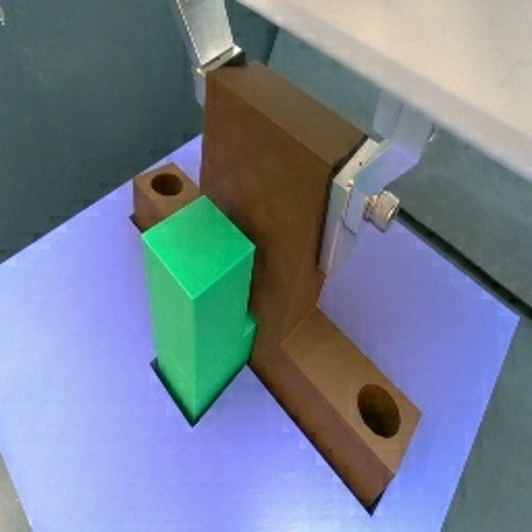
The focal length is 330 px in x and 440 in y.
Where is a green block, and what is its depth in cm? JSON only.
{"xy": [198, 264], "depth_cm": 11.1}
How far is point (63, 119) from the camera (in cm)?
24.9
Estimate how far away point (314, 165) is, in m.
0.10
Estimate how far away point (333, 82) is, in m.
0.33
